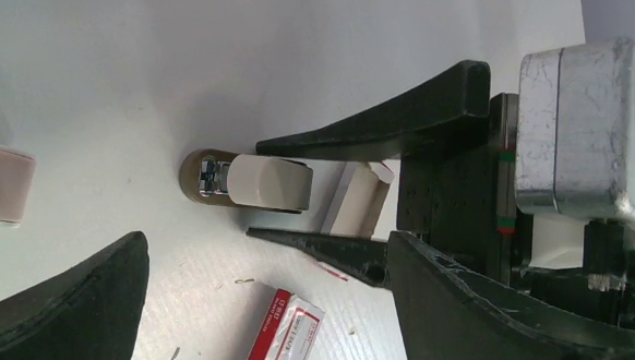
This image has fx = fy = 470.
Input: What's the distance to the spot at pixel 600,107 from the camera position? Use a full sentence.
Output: The distance from the camera to the spot at pixel 600,107 is 12 cm.
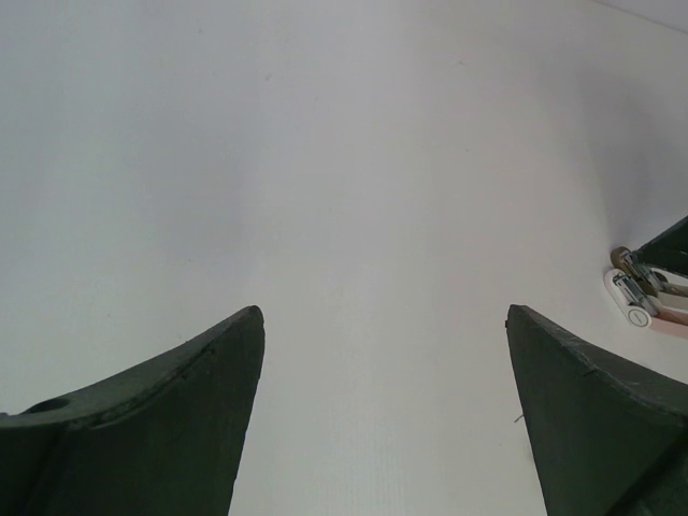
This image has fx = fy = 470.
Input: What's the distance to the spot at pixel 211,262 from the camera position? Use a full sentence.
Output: The distance from the camera to the spot at pixel 211,262 is 37 cm.
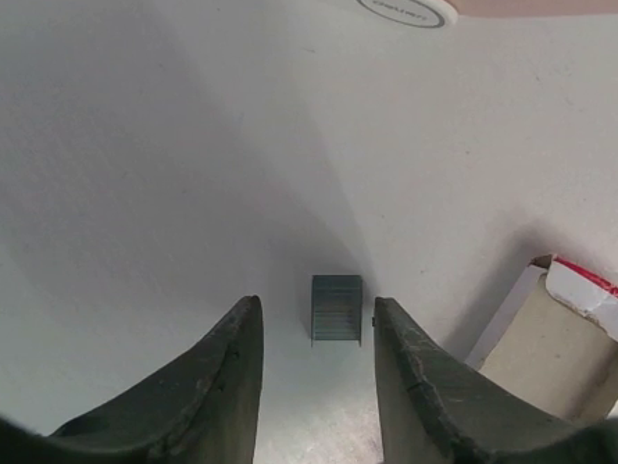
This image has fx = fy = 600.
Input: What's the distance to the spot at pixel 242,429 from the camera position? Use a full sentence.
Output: The distance from the camera to the spot at pixel 242,429 is 10 cm.
